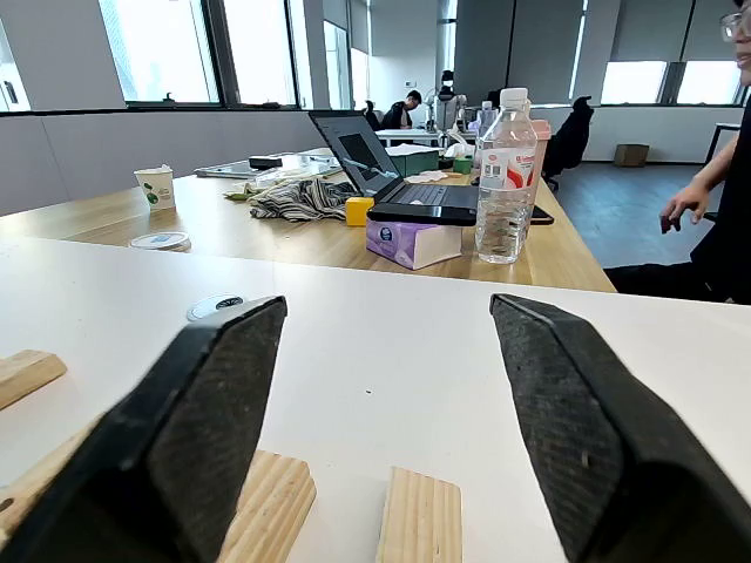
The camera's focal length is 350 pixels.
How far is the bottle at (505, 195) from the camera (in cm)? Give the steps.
Physical size ≈ 22.2 cm
Edge pixels: (502, 263), (511, 90)
Apparent size = √((511 − 502)² + (263 − 90)²) = 173 px
Depth = focal length × physical size / apparent size = 350 × 22.2 / 173 = 44.9 cm
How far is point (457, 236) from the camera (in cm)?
54.1
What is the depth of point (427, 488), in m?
0.183
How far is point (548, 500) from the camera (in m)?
0.072
